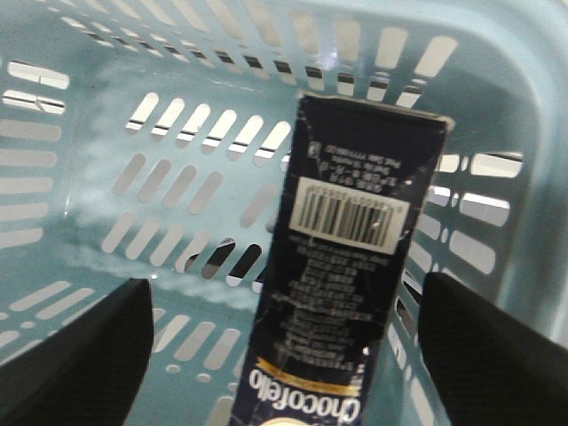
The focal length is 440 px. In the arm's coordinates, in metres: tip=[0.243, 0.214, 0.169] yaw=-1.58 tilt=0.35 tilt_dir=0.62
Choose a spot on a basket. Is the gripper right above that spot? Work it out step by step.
Basket: at (148, 110)
Where the gripper would land: (286, 309)
Offset right in the picture ≈ -0.123 m
Offset up in the picture ≈ 0.073 m
Picture right, in the arm's axes = (cos(yaw), sin(yaw)) = (cos(-1.58), sin(-1.58)) = (-0.009, -1.000)
Picture up, in the arm's axes = (-sin(yaw), cos(yaw)) = (1.000, -0.009)
Move = offset right · picture right + offset up · picture up = -0.123 · (-0.009, -1.000) + 0.073 · (1.000, -0.009) = (0.074, 0.122) m
New position = tip + move = (0.243, 0.214) + (0.074, 0.122) = (0.317, 0.336) m
Distance to move = √(0.074² + 0.122²) = 0.143 m
Lined up (within 0.02 m)? 0.143 ≥ 0.02, so no
